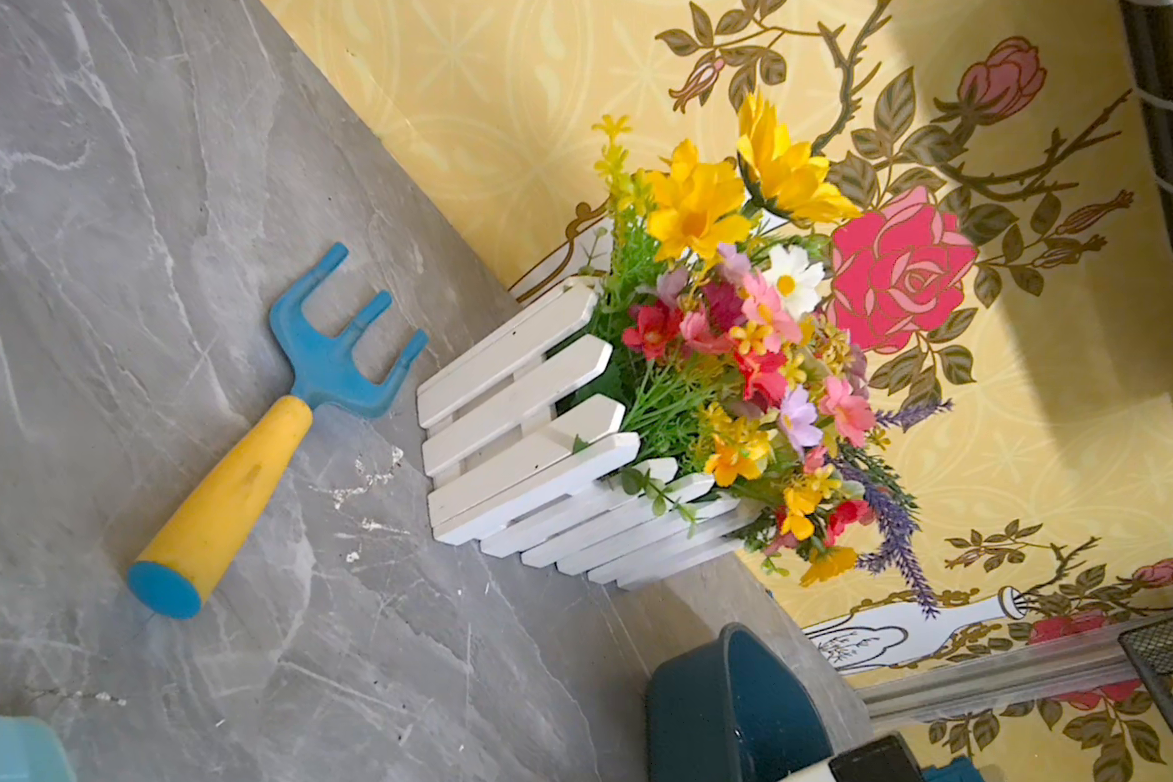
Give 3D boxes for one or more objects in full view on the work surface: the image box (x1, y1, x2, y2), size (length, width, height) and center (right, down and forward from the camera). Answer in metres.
toy garden fork: [127, 243, 428, 619]; [0.184, 0.061, 0.023]; [-0.125, 0.018, 0.269] m

